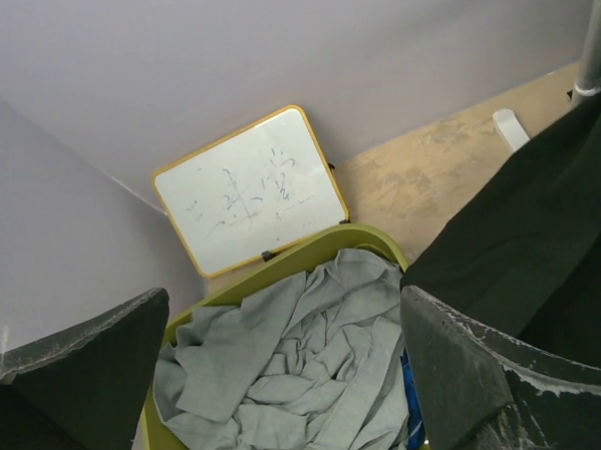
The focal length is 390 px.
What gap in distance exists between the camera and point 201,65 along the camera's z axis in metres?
0.53

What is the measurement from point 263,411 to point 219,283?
0.963 ft

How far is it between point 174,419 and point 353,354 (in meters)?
0.25

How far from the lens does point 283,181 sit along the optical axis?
0.65m

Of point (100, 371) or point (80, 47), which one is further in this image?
point (80, 47)

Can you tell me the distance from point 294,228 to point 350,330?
218mm

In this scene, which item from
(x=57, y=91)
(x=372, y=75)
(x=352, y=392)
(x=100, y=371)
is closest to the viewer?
(x=100, y=371)

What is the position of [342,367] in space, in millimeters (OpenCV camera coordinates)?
(54, 181, 493)

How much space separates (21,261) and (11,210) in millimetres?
64

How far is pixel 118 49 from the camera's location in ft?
1.62

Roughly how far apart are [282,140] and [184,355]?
13.95 inches

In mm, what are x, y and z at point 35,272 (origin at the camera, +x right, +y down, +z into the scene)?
(-319, 57, 468)

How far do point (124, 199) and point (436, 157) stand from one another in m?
0.55

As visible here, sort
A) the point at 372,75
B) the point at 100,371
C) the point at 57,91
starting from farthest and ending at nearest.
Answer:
the point at 372,75 > the point at 57,91 > the point at 100,371

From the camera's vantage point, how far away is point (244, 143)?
0.64m

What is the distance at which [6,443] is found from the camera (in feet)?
0.22

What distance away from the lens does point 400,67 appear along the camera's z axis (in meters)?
0.59

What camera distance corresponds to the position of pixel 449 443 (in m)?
0.10

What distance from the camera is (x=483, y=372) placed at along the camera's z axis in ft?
0.27

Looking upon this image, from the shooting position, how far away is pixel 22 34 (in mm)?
458

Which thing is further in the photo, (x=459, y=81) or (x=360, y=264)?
(x=459, y=81)

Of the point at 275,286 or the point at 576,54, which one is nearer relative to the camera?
the point at 275,286

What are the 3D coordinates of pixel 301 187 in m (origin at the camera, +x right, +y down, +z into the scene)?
(0.002, -0.061, 0.647)
